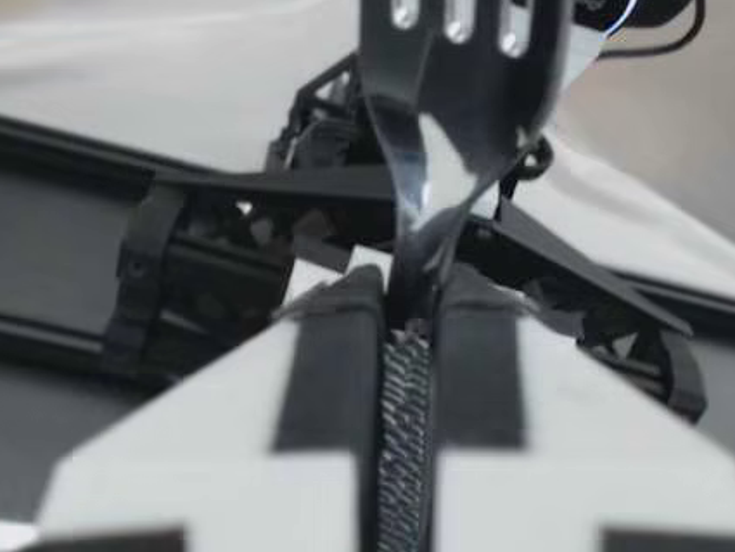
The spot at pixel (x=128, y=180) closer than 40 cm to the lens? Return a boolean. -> False
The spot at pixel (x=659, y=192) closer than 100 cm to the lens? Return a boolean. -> True
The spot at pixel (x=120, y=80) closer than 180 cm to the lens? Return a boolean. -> True
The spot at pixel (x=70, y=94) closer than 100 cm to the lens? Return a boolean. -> True
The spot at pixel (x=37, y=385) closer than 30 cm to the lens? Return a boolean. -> False
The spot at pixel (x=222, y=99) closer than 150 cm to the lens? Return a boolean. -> True
